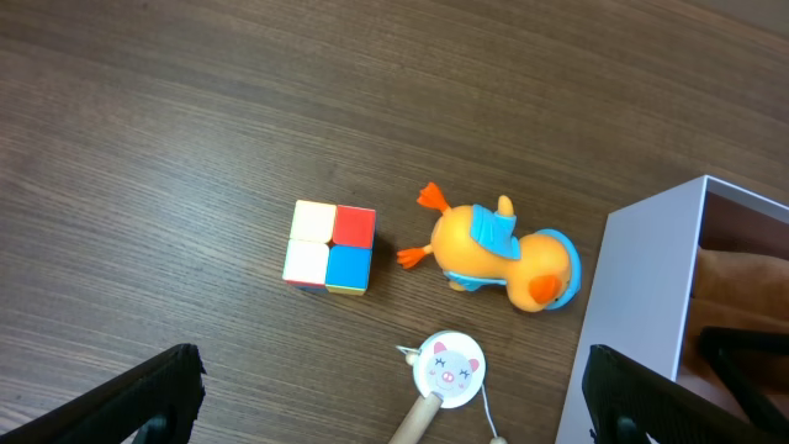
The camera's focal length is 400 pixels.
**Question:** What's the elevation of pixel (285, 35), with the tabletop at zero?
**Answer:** about 0.0 cm

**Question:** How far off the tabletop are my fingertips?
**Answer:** about 18.8 cm

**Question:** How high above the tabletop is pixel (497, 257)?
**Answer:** about 4.5 cm

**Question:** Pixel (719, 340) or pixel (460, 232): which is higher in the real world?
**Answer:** pixel (719, 340)

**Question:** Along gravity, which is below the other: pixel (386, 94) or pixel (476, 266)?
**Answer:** pixel (386, 94)

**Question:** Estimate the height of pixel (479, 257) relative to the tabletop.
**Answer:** about 4.5 cm

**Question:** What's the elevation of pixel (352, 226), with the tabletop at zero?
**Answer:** about 5.1 cm

